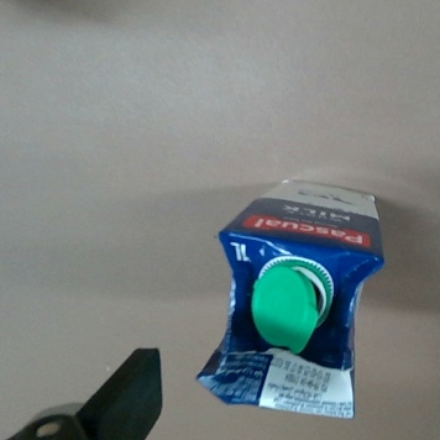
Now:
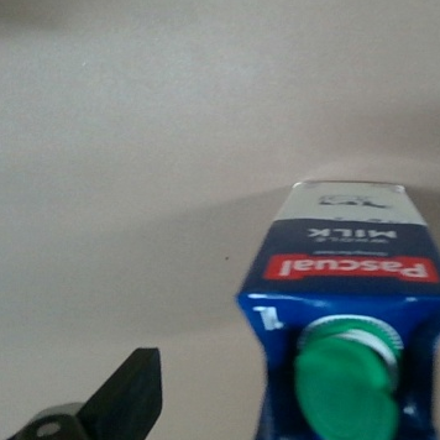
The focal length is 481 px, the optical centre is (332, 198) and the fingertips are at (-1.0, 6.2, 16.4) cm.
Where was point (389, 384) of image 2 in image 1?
[319, 309]
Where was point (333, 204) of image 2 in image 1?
[308, 195]
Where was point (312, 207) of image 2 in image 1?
[291, 194]
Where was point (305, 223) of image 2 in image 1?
[282, 201]
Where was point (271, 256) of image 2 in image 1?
[250, 215]
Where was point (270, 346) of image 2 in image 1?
[237, 272]
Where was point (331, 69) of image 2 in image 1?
[328, 90]
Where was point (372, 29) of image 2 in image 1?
[366, 61]
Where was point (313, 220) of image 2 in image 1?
[289, 201]
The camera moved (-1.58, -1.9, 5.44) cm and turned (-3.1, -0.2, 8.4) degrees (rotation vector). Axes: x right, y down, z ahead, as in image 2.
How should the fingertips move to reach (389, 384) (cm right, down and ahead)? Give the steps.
Same point in image 1: (319, 309)
Lens distortion: small
Without the rotation = (319, 309) rotated by (3.1, 0.2, -8.4) degrees = (335, 283)
Disparity in y = 283 - 384 = -101 px
Pixels from centre = 283 - 198 = 85 px
Depth = (focal length * move down - pixels from centre * move ahead) / disparity = (481 * (-1.9) - 85 * 5.44) / (-101) = (-913.9 - 462.4) / (-101) = -1376.3 / (-101) = 13.6 cm
Right of the camera = (x - centre x) * depth / focal length = (389 - 332) * 13.6 / 481 = 1.6 cm
Down from the camera = (y - centre y) * depth / focal length = (384 - 198) * 13.6 / 481 = 5.3 cm
From the fingertips = (right, down, depth) - fingertips = (1.6, 5.3, 13.6) - (-1.0, 6.2, 16.4) = (2.6, -0.9, -2.8) cm
Between the fingers? maybe
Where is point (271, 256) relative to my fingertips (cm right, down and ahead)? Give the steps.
Same point in image 1: (250, 215)
Lens distortion: small
Without the rotation = (250, 215) rotated by (3.1, 0.2, -8.4) degrees = (253, 201)
Disparity in y = 201 - 256 = -55 px
Pixels from centre = 201 - 198 = 3 px
Depth = (focal length * move down - pixels from centre * move ahead) / disparity = (481 * (-1.9) - 3 * 5.44) / (-55) = (-913.9 - 16.32) / (-55) = -930.22 / (-55) = 16.9 cm
Right of the camera = (x - centre x) * depth / focal length = (271 - 332) * 16.9 / 481 = -2.1 cm
Down from the camera = (y - centre y) * depth / focal length = (256 - 198) * 16.9 / 481 = 2.0 cm
From the fingertips = (right, down, depth) - fingertips = (-2.1, 2.0, 16.9) - (-1.0, 6.2, 16.4) = (-1.1, -4.2, 0.5) cm
Between the fingers? no
